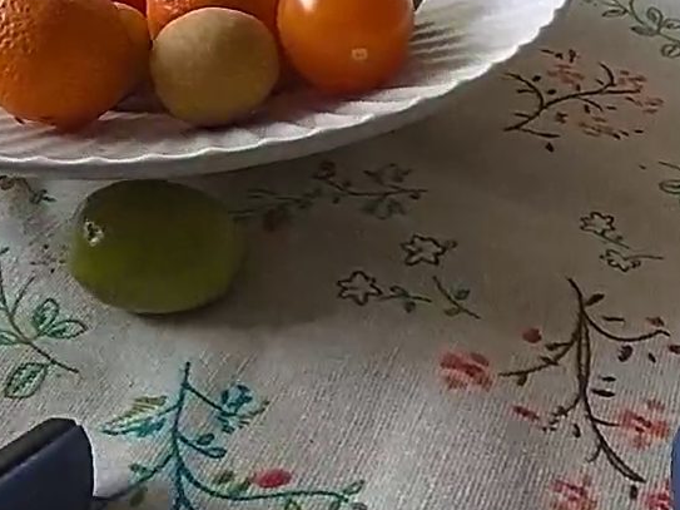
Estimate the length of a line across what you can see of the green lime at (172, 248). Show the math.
True size ≈ 3.5 cm
Endpoints: (68, 248), (244, 248)
Apparent size = 244 - 68 = 176 px
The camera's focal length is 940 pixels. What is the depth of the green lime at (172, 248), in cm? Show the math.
Distance from the camera = focal length · true size / apparent size = 940 · 3.5 / 176 = 18.7 cm
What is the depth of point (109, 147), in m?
0.179
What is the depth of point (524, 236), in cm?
20.8
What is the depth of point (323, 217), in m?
0.208
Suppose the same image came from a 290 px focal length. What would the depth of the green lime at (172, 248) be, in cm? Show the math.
Distance from the camera = focal length · true size / apparent size = 290 · 3.5 / 176 = 5.8 cm
